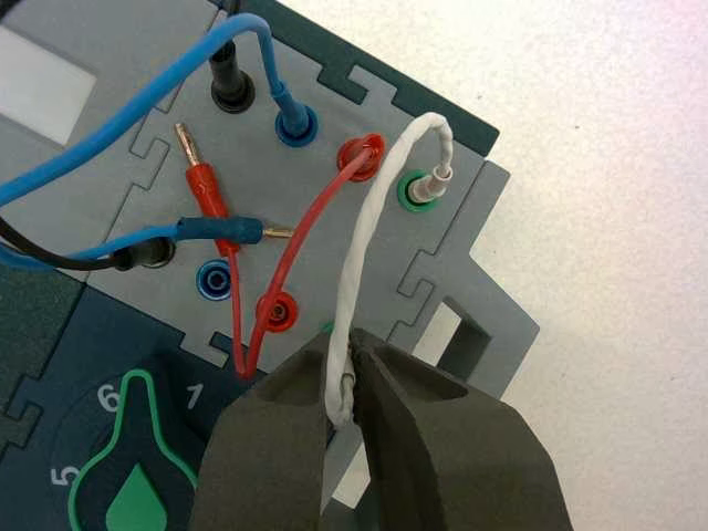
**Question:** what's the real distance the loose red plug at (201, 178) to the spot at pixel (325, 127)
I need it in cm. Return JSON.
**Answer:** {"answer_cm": 4.3}

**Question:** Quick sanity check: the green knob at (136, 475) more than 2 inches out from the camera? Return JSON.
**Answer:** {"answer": true}

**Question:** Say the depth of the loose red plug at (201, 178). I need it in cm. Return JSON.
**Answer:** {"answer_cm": 14.1}

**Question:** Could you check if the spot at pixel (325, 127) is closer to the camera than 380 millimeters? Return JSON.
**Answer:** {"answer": true}

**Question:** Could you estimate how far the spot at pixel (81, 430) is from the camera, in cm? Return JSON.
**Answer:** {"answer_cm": 15.2}

